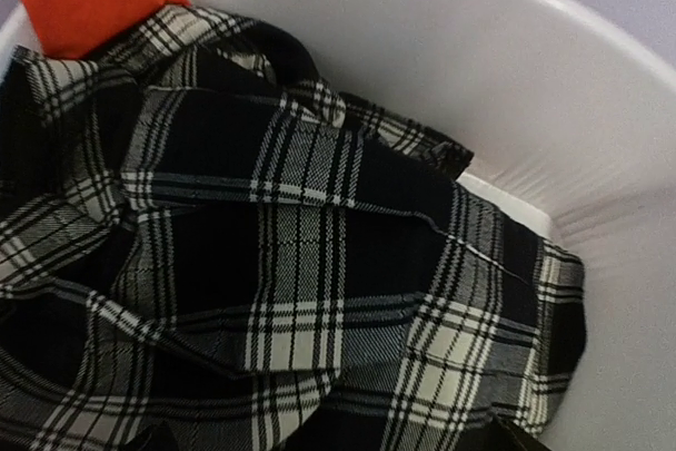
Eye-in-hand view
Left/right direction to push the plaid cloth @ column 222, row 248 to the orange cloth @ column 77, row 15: left.
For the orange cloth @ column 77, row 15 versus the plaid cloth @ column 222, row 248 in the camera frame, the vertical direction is up.
